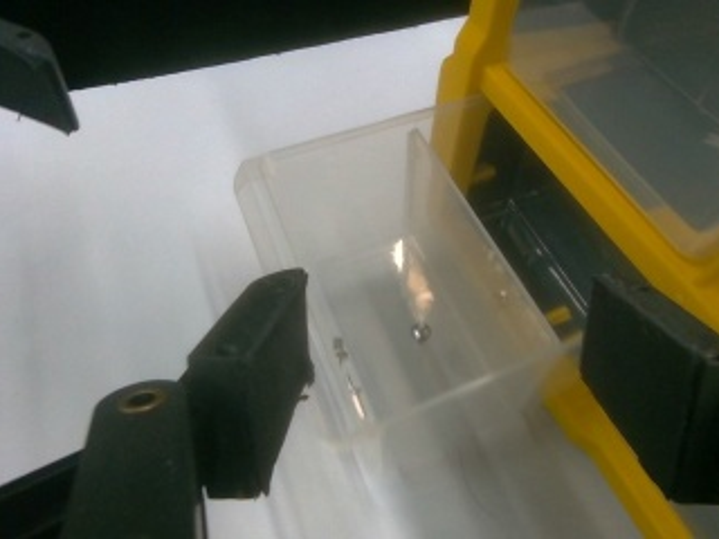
Query: How far from the point at (x=50, y=389) is the drawer @ (x=398, y=304)?
(1) 8.3 centimeters
(2) 3.8 centimeters
(3) 17.8 centimeters
(4) 1.8 centimeters
Result: 3
Query: What distance is the drawer @ (x=398, y=304) from the camera at?
(1) 57.3 centimeters
(2) 39.6 centimeters
(3) 27.3 centimeters
Result: 3
Query: Say which is more distant from the camera: the point at (x=387, y=425) or the point at (x=358, y=99).
(1) the point at (x=358, y=99)
(2) the point at (x=387, y=425)
Result: 1
Query: From the camera, how far is the point at (x=201, y=223)?
(1) 45.0 centimeters
(2) 30.7 centimeters
Result: 2
